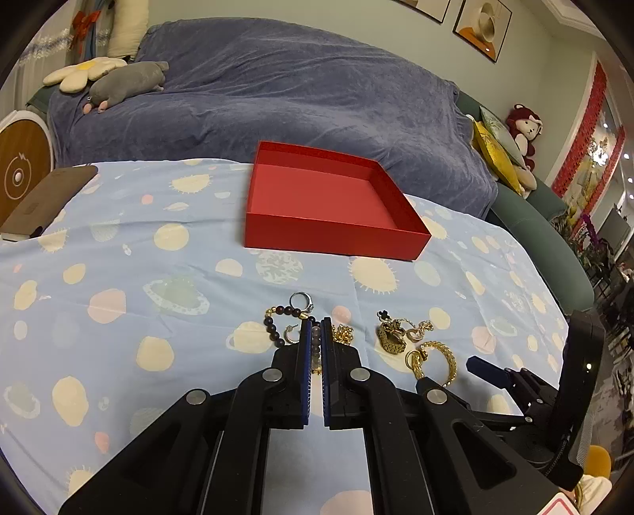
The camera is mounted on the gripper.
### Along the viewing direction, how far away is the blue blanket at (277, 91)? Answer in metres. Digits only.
0.923

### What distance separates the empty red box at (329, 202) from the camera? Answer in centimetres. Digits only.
39.1

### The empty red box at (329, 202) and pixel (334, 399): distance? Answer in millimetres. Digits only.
352

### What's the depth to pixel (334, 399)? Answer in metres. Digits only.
0.072

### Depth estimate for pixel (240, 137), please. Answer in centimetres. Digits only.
72.7

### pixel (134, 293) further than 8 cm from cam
yes

